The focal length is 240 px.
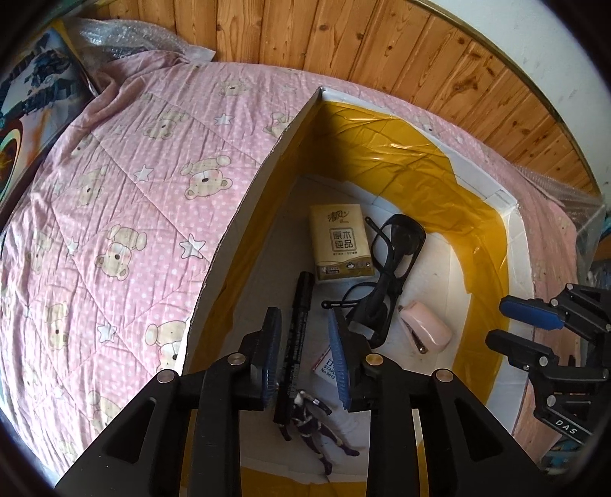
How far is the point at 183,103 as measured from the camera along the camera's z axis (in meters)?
0.272

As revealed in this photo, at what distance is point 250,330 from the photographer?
0.624ft

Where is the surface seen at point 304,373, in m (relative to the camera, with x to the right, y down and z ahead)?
(0.002, 0.106, 0.189)

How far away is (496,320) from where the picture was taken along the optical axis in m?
0.158

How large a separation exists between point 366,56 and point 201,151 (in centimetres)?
34.3

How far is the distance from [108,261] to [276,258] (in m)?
0.184

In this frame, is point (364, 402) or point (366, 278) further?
point (366, 278)

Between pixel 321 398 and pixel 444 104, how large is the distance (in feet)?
1.827

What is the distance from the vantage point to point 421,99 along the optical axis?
0.369 meters

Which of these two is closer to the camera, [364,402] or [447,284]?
[364,402]

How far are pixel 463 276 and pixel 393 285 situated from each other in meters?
0.099

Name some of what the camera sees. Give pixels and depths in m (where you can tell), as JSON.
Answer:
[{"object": "white cardboard box", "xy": [267, 164]}, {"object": "black marker", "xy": [301, 306], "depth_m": 0.196}]

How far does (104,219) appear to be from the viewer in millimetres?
201

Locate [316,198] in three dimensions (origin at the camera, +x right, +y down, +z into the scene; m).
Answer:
(0.015, -0.057, 0.244)

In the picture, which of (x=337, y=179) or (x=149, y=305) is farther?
(x=337, y=179)

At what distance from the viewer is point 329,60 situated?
1.095 feet

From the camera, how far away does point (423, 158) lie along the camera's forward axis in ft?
0.581

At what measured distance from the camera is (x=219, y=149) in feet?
0.838
